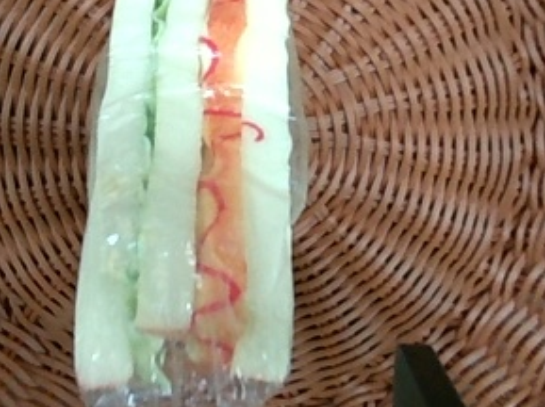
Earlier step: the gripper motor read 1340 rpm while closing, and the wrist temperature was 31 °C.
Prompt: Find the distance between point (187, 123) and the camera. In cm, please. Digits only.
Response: 18.3

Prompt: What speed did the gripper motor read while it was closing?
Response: The gripper motor read 1340 rpm while closing.

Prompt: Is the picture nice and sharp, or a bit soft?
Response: It's a bit soft and low in detail, with some bright, washed-out areas on the pale parts.

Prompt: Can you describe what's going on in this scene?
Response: A sandwich in clear plastic wrap rests on a brown woven wicker surface. Its layers of pale bread hold an orange filling and something green, and there are thin red squiggles along the orange part. A dark object pokes in at the bottom edge, toward the right.

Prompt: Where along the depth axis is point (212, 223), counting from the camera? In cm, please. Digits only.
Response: 17.1

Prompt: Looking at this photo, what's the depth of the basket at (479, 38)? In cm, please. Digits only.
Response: 25.8

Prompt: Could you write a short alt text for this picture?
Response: A plastic-wrapped sandwich with white bread and orange and green fillings lies on brown woven wicker.

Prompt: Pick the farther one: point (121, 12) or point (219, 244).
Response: point (121, 12)

